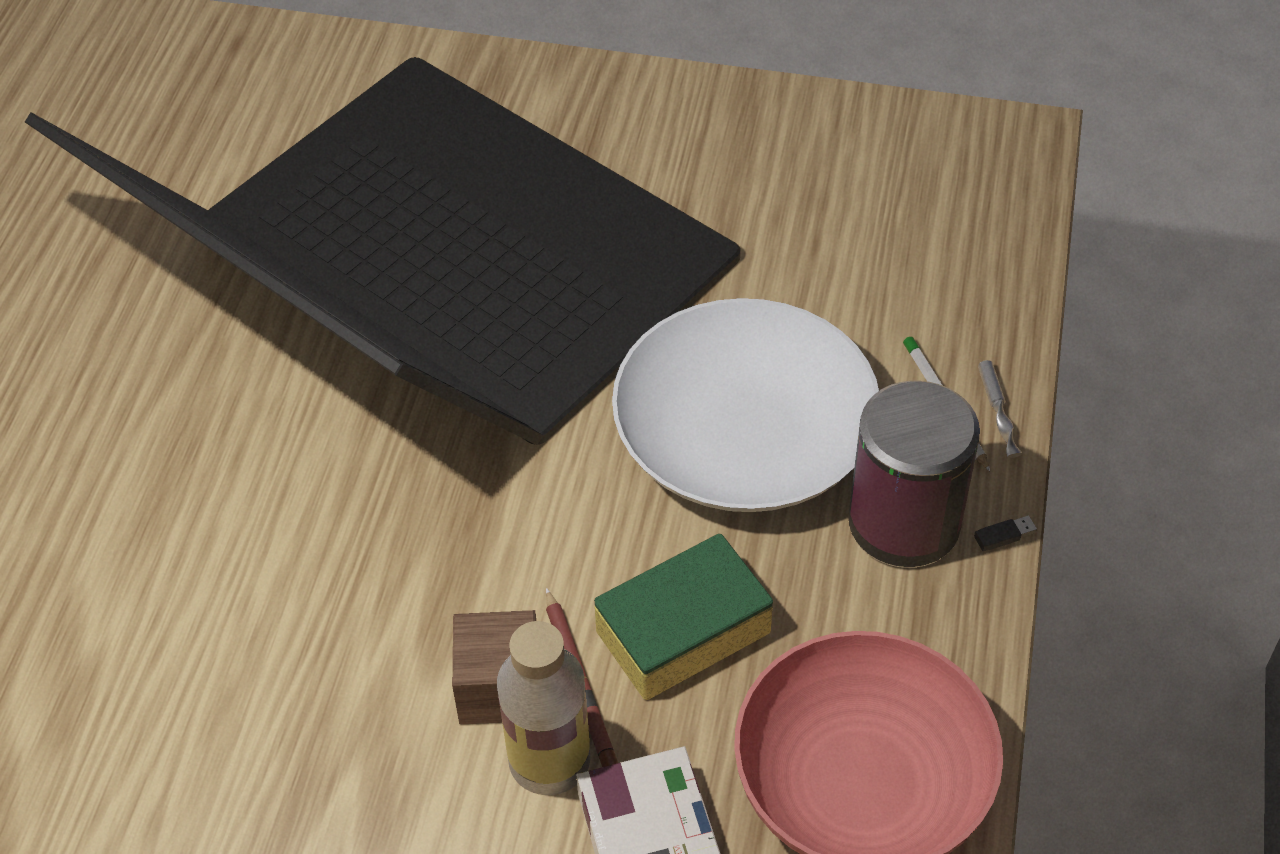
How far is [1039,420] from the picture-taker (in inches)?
52.16

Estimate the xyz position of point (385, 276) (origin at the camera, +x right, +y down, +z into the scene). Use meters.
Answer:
(-0.186, -0.110, 1.400)

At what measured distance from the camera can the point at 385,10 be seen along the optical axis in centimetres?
277.8

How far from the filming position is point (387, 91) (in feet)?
4.990

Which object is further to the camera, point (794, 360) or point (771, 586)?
point (794, 360)

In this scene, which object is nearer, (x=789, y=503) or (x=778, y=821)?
(x=778, y=821)

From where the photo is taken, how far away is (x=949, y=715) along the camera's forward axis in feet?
3.813

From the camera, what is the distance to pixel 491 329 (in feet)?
4.482

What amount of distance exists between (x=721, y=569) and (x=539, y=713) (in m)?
0.181

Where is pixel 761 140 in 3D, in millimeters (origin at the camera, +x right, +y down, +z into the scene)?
(95, -223, 1497)

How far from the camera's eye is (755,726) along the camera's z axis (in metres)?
1.152

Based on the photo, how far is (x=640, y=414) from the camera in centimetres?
131.0

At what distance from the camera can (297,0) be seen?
279.5 cm

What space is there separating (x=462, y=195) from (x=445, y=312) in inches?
4.64

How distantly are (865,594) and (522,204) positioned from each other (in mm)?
414

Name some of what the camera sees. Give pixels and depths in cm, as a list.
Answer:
- laptop (454,246): 141.6 cm

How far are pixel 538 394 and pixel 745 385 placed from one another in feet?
0.475

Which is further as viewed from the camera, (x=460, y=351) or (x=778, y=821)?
(x=460, y=351)
